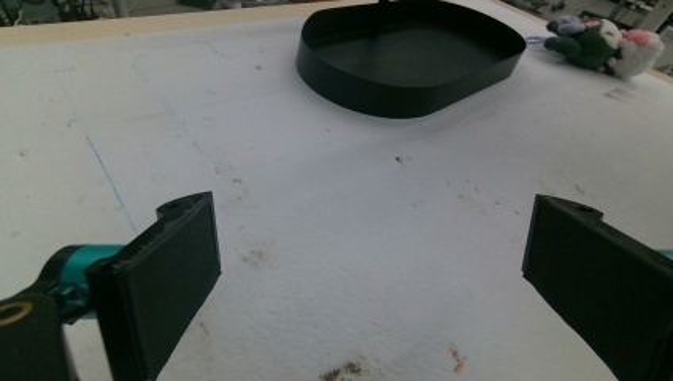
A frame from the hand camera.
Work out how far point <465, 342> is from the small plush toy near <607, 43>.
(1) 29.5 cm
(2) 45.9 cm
2
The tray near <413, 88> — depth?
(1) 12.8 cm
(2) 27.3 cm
2
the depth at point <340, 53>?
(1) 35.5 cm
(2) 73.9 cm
1
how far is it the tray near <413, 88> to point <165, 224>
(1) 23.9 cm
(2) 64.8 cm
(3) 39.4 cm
1
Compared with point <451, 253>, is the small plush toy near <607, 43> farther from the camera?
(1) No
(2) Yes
2
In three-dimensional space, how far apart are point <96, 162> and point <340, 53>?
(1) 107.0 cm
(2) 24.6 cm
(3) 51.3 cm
2
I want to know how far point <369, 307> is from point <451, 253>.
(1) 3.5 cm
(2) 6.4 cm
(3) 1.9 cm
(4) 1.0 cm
2
